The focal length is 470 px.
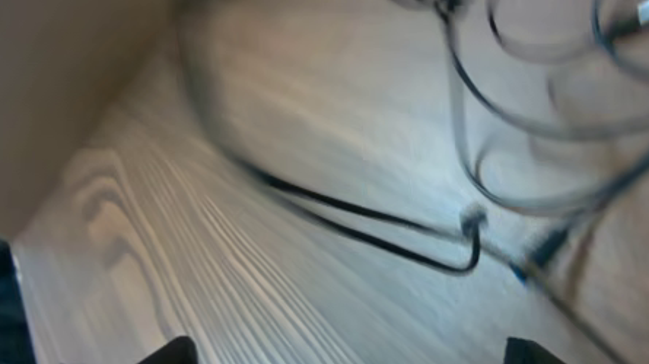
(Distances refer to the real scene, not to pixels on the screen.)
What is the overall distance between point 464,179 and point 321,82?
0.21 meters

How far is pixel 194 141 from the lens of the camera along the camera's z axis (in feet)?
1.92

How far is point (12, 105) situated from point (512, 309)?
76.7 cm

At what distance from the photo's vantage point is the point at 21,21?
0.70m

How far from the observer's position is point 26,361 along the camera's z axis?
1894 millimetres

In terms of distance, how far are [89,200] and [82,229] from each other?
4.6 centimetres

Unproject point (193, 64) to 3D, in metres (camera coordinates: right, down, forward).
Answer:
(-0.185, -0.166, 0.686)

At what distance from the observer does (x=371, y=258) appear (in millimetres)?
346

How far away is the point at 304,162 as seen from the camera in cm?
44.2

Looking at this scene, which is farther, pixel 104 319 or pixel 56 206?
pixel 56 206

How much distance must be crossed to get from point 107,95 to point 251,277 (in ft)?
1.76

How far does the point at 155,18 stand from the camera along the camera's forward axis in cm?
80.3

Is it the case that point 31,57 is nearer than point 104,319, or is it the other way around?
point 104,319

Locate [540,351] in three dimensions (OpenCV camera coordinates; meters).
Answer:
(0.039, 0.030, 0.082)

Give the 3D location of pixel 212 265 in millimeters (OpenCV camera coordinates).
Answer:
(-106, 80, 458)

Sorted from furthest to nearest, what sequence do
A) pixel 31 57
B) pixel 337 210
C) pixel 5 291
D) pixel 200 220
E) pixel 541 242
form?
pixel 5 291
pixel 31 57
pixel 200 220
pixel 337 210
pixel 541 242

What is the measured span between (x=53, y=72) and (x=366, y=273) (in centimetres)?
64.6

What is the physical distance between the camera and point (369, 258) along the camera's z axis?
0.35 meters

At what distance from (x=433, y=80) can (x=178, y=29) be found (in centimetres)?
53.0

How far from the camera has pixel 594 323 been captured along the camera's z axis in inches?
9.35

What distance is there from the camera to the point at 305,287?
0.37m

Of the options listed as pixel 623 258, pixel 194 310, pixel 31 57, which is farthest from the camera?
pixel 31 57

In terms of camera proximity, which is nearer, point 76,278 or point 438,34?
point 438,34
